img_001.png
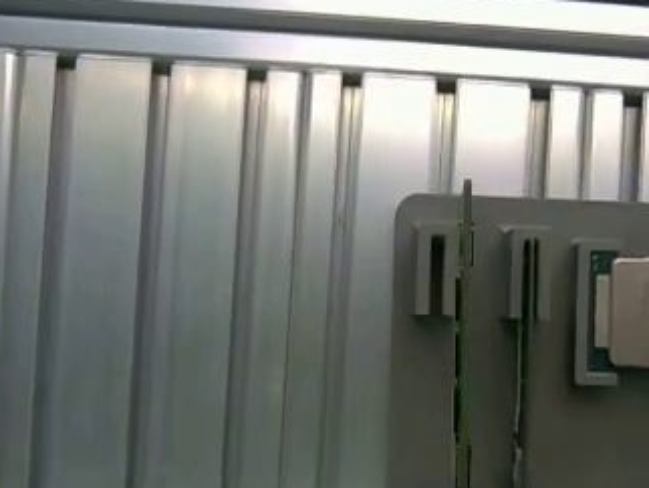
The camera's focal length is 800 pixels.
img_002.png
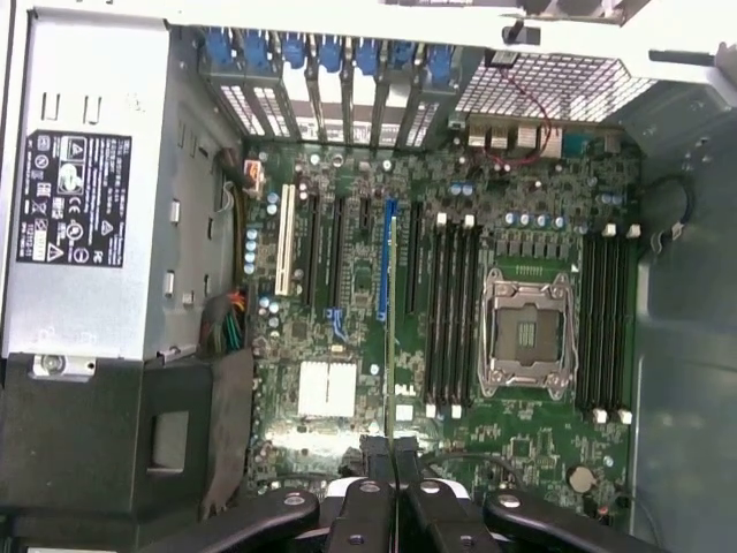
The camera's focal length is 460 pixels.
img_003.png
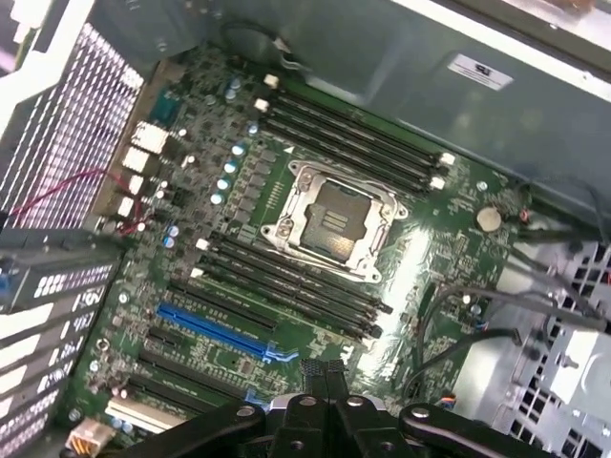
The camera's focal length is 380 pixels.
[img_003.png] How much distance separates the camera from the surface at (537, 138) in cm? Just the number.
23.2
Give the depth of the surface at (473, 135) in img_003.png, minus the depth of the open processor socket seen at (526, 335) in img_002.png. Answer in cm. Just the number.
-9.9
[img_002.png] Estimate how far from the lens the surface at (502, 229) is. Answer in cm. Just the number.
37.1
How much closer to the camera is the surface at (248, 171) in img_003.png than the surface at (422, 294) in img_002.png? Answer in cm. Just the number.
6.9
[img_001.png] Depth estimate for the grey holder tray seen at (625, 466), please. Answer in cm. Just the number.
30.8
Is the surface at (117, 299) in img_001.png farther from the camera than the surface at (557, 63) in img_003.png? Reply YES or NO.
YES
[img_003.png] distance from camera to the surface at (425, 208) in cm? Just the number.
30.5
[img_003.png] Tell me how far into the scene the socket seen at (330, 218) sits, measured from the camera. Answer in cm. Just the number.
30.0
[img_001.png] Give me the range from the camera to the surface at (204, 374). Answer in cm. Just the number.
33.3
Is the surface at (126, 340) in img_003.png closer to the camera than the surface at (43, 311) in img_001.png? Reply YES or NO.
YES
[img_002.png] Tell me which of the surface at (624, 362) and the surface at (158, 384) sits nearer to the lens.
surface at (158, 384)
